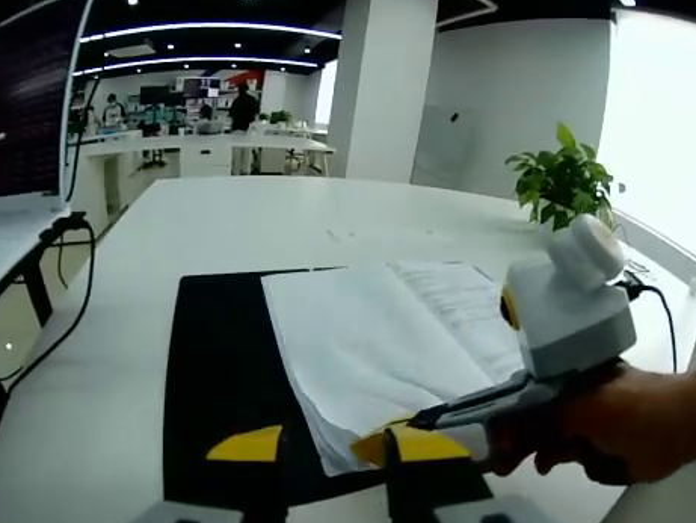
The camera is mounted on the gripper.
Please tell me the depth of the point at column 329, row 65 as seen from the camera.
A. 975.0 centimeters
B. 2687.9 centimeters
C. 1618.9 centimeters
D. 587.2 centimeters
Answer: D
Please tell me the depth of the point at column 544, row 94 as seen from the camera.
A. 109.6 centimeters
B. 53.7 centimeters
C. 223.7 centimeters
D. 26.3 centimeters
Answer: C
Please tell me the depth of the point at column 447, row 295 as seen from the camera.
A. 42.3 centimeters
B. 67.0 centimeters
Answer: A
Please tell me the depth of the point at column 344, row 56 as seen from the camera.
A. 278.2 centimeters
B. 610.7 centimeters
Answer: A
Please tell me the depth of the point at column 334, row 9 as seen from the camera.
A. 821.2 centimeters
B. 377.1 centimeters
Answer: B
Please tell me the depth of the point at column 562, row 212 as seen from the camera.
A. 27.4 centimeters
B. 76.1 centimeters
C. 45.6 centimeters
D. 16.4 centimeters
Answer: B
